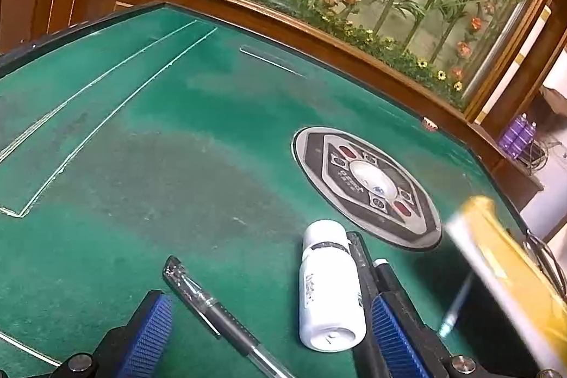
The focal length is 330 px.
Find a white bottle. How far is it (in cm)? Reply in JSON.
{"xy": [331, 310], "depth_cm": 15.3}
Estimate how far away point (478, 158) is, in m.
0.708
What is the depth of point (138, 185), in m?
0.204
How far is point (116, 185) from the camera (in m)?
0.196
